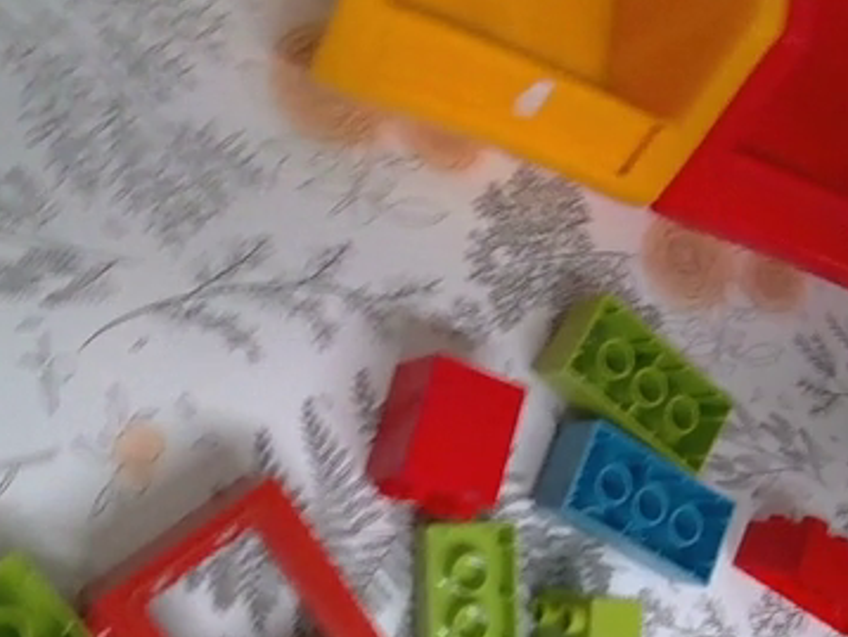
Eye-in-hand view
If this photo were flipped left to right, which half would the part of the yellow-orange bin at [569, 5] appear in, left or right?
Left.
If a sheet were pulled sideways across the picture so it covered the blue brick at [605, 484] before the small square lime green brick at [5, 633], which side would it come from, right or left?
Right.
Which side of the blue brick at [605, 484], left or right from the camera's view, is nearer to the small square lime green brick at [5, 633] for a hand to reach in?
Left.
